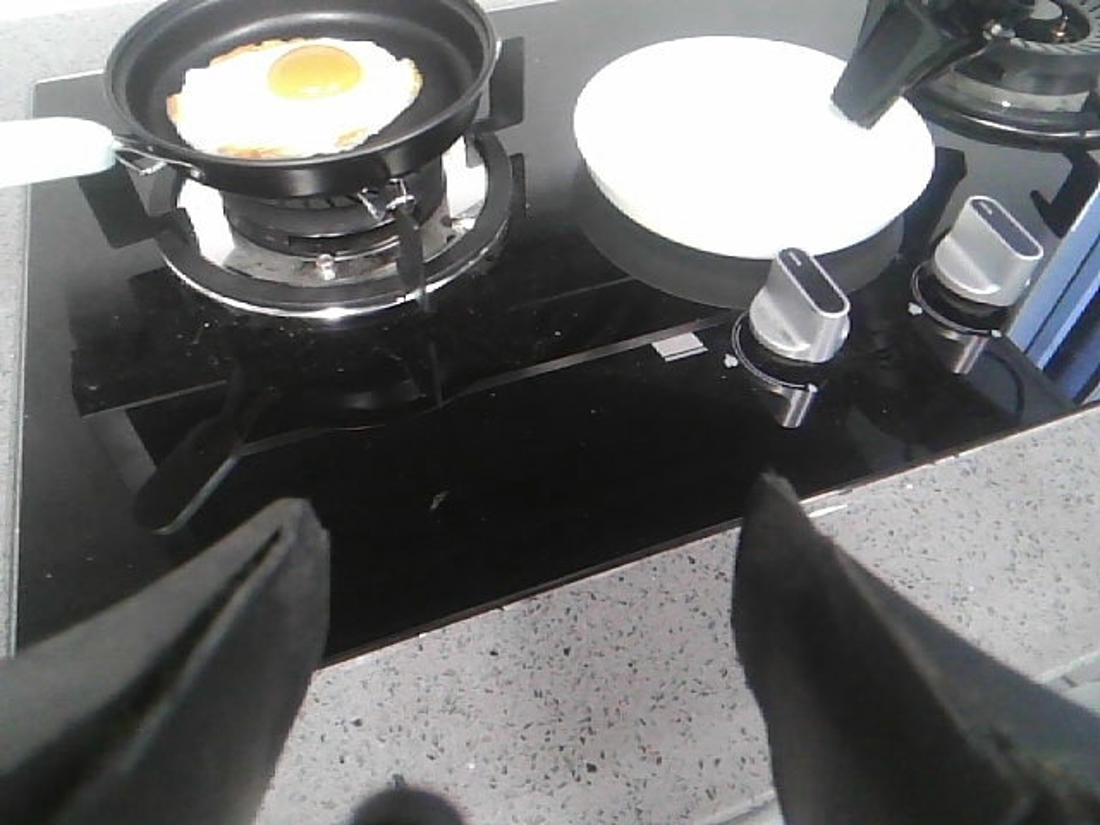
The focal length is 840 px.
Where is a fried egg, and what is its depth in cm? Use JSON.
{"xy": [272, 98], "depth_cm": 36.9}
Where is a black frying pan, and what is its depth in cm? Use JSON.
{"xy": [444, 35], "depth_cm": 40.6}
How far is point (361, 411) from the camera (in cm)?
34.4
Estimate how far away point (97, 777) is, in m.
0.064
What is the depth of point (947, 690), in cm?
7.1
